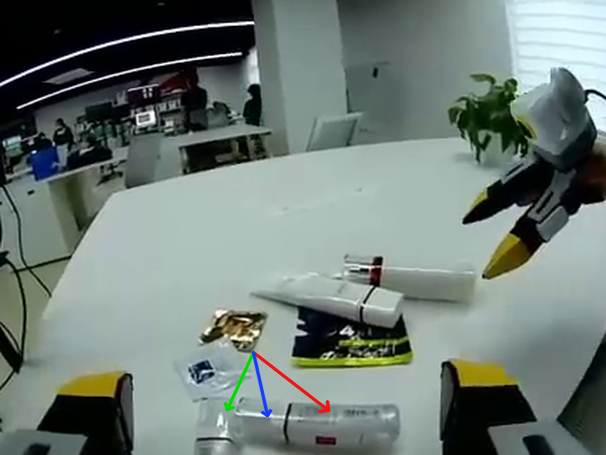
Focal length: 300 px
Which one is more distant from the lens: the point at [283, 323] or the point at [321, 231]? point at [321, 231]
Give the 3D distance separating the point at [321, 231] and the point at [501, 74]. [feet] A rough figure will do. 8
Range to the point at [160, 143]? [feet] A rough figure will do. 6
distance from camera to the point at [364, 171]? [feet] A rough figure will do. 3
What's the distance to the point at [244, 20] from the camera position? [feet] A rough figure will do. 13
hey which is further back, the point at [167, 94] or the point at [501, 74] point at [167, 94]
